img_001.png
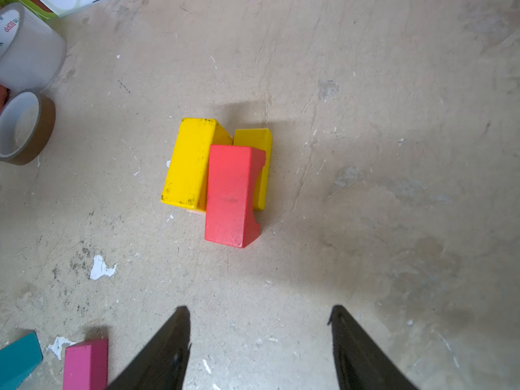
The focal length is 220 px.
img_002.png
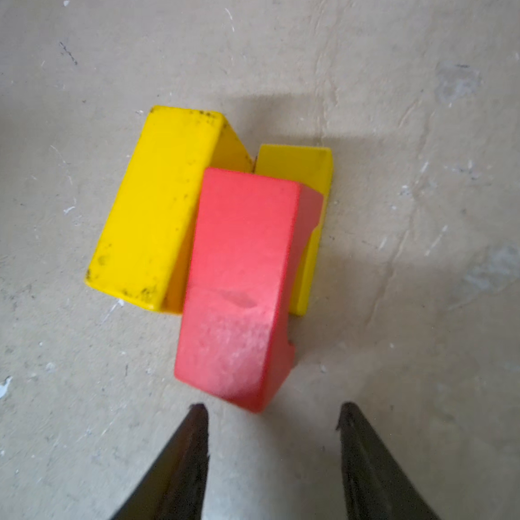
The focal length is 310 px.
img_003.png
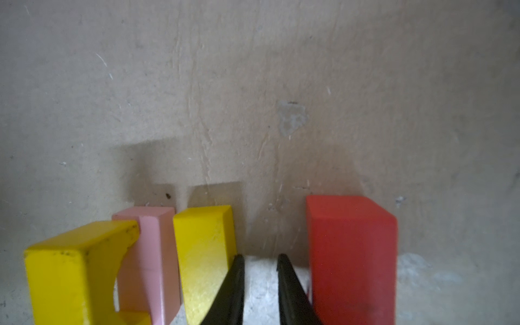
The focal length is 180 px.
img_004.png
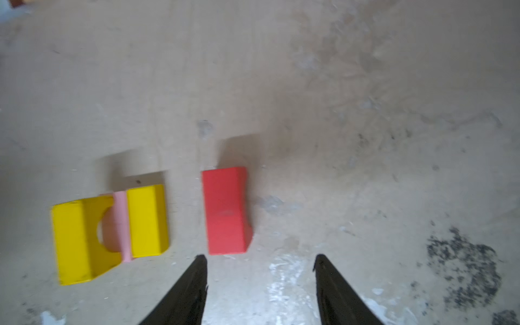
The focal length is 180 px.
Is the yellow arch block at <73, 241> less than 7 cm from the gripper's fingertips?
no
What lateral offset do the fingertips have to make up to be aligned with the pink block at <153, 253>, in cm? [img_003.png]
left by 5.5 cm
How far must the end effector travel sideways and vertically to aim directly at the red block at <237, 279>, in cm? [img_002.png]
left by 0.8 cm and up by 4.3 cm
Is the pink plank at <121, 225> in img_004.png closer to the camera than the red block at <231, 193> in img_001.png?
no
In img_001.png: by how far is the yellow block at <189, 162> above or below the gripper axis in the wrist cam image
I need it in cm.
up by 4.0 cm
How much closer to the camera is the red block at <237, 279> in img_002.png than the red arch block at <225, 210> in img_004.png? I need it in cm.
5.7 cm
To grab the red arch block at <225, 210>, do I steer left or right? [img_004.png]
left
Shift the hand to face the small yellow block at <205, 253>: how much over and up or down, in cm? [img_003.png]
left by 2.6 cm and up by 0.9 cm
